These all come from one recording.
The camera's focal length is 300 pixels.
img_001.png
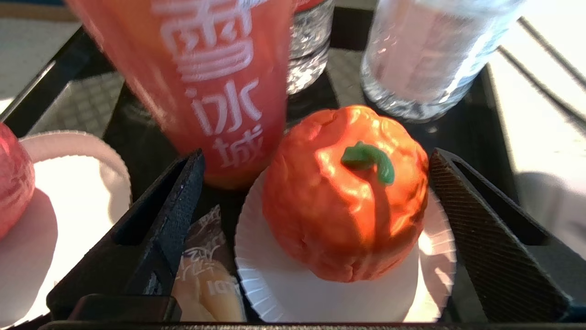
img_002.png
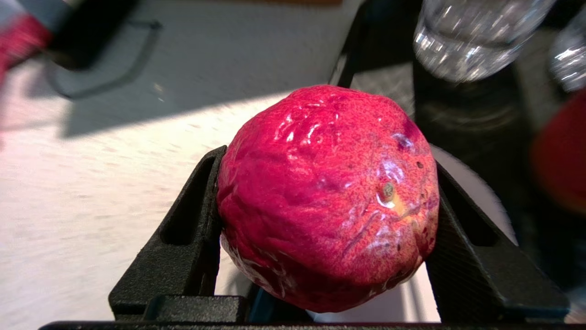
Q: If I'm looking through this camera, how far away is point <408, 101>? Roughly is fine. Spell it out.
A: Twenty centimetres.
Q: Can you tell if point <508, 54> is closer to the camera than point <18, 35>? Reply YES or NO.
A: YES.
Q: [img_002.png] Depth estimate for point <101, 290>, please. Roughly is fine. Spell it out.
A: Eighteen centimetres.
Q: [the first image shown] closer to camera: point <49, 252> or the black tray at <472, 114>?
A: Point <49, 252>.
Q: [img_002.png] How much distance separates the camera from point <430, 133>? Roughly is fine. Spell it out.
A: Eighteen centimetres.
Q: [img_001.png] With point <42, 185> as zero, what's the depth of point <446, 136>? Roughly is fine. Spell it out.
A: Four centimetres.
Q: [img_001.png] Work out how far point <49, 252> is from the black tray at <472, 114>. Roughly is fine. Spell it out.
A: Twenty-eight centimetres.
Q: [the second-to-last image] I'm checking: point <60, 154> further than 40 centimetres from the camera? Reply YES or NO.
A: NO.
